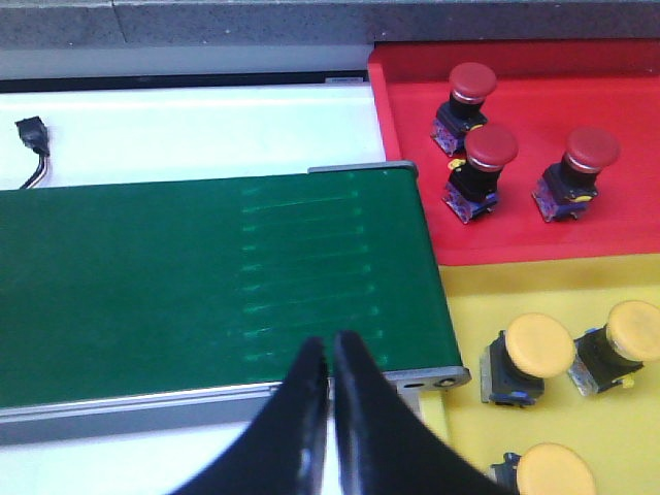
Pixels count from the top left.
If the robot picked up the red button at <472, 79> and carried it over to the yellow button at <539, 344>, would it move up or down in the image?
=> Down.
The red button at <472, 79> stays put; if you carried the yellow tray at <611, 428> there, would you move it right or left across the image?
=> Left.
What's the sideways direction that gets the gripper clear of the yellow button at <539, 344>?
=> Left.
